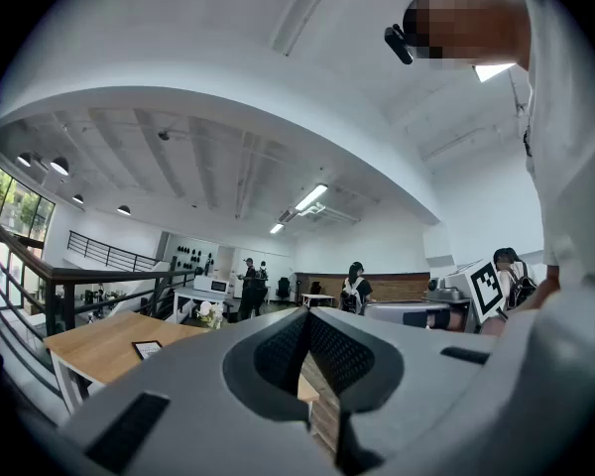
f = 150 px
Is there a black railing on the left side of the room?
Yes, a black railing runs along the left side.

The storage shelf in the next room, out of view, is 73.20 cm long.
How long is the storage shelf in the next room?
The storage shelf in the next room is 73.20 cm long.

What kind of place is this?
It is a bright indoor room with white walls, a high white ceiling and several tables.

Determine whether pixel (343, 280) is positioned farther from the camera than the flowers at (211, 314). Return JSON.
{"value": true}

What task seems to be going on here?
It isn't clear what the task is, but the gripper is near a table while several people stand or sit around the room.

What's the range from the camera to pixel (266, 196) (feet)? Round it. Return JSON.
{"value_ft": 14}

